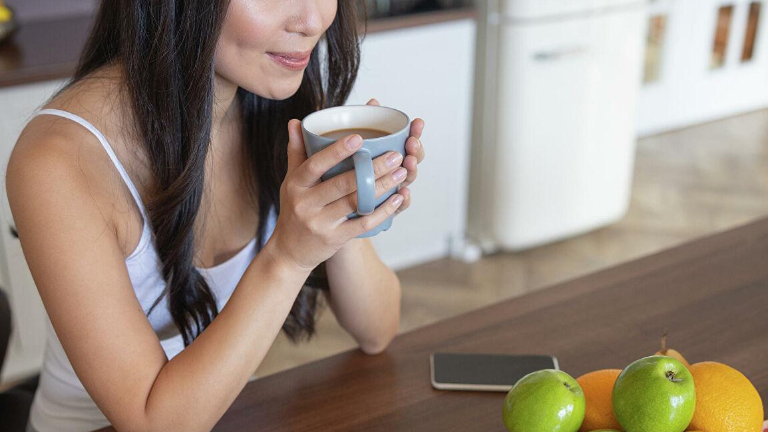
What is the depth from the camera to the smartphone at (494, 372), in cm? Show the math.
Edge pixels: (430, 365), (559, 368)
Actual size parallel to the image plane ≈ 16.0 cm
Size in the image = sqrt((559 - 430)^2 + (368 - 365)^2) = 129 px
Focal length ≈ 920 px
Distance = focal length * actual size / size in the image = 920 * 16.0 / 129 = 114.1 cm
